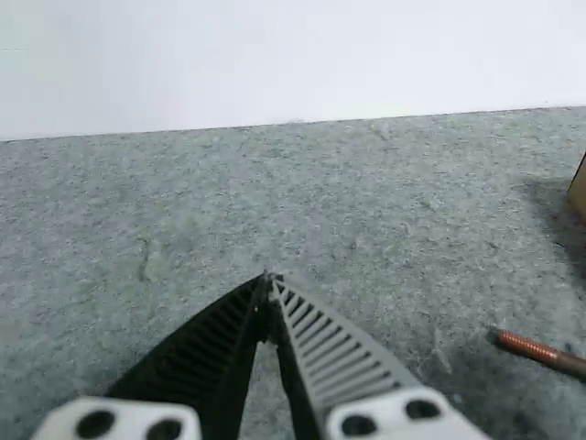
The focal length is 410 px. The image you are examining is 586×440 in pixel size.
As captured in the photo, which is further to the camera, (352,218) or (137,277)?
(352,218)

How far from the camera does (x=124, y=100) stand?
0.435m

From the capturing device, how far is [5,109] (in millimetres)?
435

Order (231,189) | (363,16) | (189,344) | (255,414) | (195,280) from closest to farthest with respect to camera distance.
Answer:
1. (189,344)
2. (255,414)
3. (195,280)
4. (231,189)
5. (363,16)

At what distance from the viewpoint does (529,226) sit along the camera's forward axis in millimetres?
308

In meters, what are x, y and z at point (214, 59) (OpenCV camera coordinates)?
(-0.079, -0.161, 0.415)

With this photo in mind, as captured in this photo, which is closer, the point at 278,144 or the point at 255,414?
the point at 255,414

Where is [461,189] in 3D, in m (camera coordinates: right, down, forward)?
(0.142, -0.026, 0.349)

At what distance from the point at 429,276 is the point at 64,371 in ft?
0.739

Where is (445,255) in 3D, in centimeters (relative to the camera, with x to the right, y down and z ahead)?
(10.6, 2.4, 28.7)

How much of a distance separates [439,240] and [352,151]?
142 millimetres

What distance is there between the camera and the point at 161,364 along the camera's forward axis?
0.090m

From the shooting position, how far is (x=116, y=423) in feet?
0.232

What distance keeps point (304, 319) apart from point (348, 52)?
37.2 centimetres

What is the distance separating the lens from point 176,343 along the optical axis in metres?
0.097

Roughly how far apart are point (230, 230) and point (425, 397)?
251 mm

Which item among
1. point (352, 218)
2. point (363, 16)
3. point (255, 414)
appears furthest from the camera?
point (363, 16)

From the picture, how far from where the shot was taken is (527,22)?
417 mm

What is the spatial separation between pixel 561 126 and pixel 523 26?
4.36 inches

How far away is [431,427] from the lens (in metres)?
0.071

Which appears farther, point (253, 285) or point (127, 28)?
point (127, 28)

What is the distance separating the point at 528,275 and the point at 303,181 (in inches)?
7.41

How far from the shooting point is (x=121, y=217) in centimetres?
33.6
